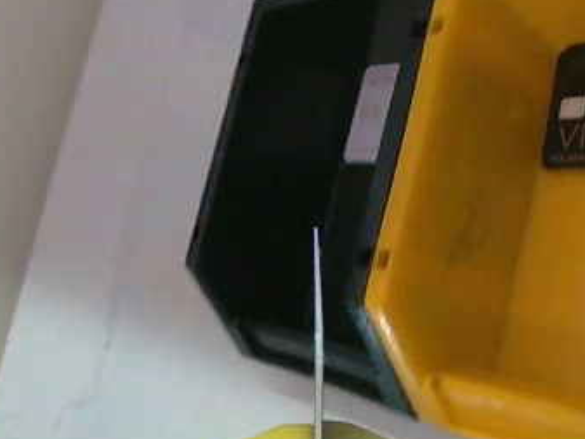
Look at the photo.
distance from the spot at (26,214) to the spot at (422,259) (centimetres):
59.6
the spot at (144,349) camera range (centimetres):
48.6
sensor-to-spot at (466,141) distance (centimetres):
25.4
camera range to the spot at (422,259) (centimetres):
24.4
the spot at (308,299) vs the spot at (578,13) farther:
spot at (308,299)
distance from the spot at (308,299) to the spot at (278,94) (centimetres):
11.0
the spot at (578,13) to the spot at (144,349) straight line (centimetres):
35.7
